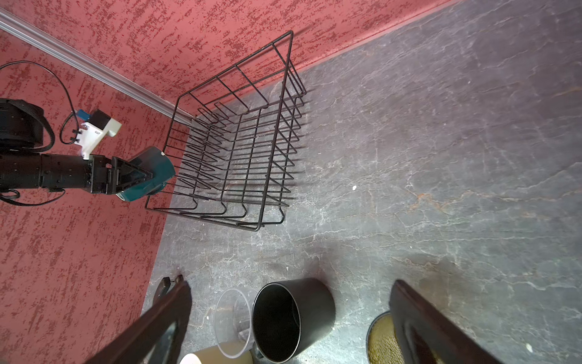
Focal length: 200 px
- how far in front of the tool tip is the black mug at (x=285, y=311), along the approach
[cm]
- Around 14.2 cm.
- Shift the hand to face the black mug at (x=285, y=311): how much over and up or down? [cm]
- Left by 0.4 cm / down by 23.8 cm.
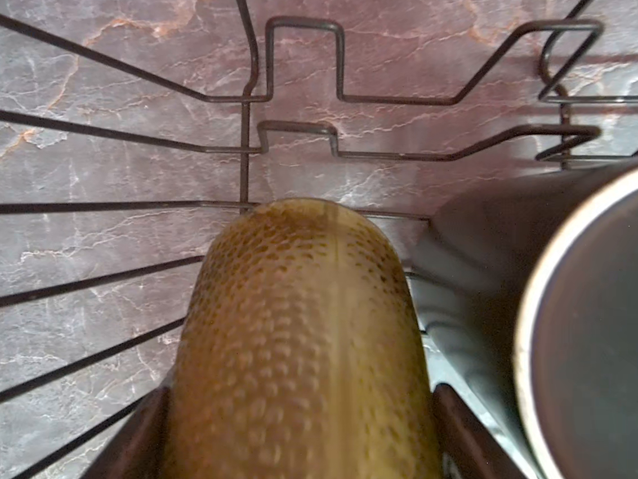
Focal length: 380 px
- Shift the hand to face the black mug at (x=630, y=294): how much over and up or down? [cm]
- Right by 6.7 cm / up by 3.7 cm.
